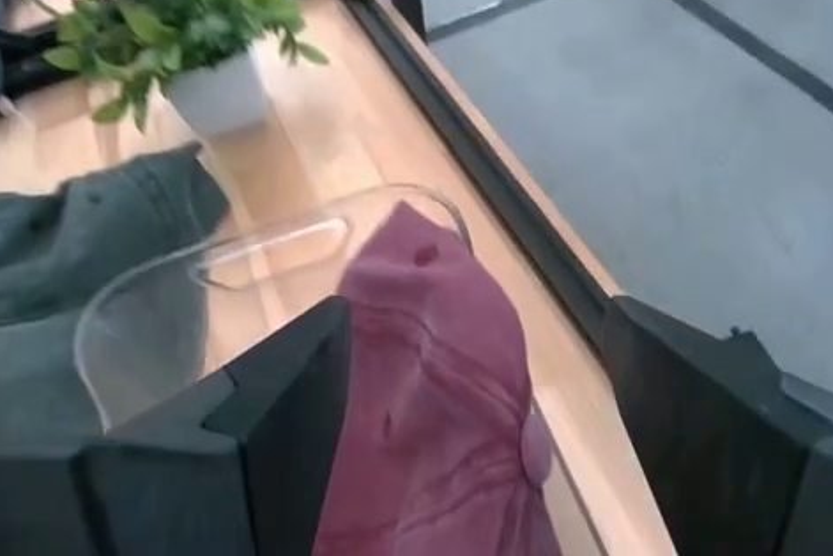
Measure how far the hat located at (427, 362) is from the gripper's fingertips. About 63 mm
